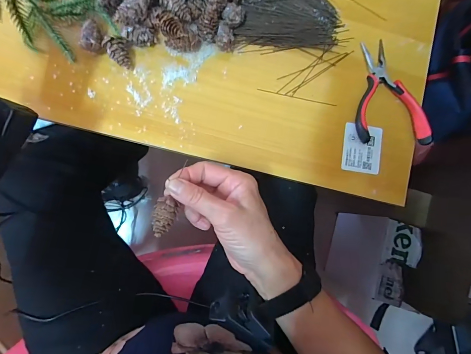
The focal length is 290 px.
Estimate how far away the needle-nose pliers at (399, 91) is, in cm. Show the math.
Edges: (363, 42), (363, 143)
Real size across the view ~ 12.5 cm
Size in pixels = 143 - 42 = 101 px
Depth = focal length * real size / size in pixels = 290 * 12.5 / 101 = 35.9 cm
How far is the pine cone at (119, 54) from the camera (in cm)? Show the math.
Edges: (102, 41), (133, 66)
Real size across the view ~ 4.5 cm
Size in pixels = sqrt((133 - 102)**2 + (66 - 41)**2) = 40 px
Depth = focal length * real size / size in pixels = 290 * 4.5 / 40 = 32.6 cm
